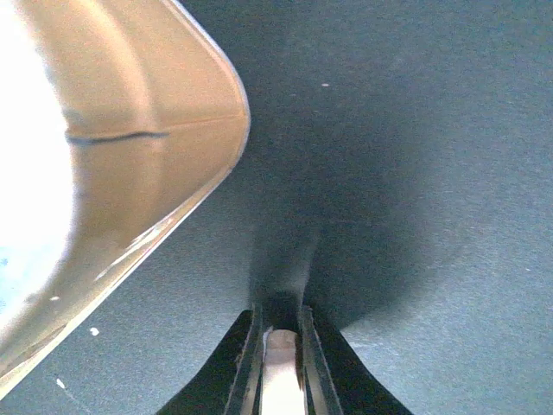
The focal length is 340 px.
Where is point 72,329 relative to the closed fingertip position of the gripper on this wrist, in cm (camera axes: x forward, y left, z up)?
(1.1, 6.7, -0.5)

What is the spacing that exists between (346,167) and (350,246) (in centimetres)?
2.1

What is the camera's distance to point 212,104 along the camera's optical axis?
60 millimetres

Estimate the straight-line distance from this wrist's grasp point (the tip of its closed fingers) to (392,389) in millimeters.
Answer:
38

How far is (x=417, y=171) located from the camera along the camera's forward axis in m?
0.079

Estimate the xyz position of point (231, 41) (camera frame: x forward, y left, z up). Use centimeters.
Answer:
(7.8, 1.0, 3.9)

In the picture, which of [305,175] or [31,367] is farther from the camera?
[31,367]

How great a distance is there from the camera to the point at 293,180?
85 millimetres

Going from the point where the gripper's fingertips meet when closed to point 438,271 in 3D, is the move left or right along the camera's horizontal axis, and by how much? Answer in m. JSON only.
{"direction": "right", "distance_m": 0.039}

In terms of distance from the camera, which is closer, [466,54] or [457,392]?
[466,54]

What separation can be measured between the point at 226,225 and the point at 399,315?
0.173ft

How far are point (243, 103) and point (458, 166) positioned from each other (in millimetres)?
52

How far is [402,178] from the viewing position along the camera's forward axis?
0.264 feet

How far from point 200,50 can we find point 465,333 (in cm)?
9.6

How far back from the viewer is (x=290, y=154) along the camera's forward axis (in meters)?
0.084

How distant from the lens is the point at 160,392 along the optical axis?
114mm

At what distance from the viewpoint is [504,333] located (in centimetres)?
8.7

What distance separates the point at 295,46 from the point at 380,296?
0.217 ft

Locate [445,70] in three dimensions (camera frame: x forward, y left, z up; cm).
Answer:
(7.2, -3.7, 3.0)

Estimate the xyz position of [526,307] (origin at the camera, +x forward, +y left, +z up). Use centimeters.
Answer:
(8.4, -6.4, -2.5)

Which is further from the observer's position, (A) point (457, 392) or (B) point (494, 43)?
(A) point (457, 392)

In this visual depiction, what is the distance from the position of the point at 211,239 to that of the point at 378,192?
0.046 metres

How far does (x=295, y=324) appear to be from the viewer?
0.097 m

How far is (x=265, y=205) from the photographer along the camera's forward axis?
88mm

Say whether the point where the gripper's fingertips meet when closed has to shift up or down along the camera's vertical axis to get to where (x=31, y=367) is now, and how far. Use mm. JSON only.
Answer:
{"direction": "down", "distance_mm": 19}
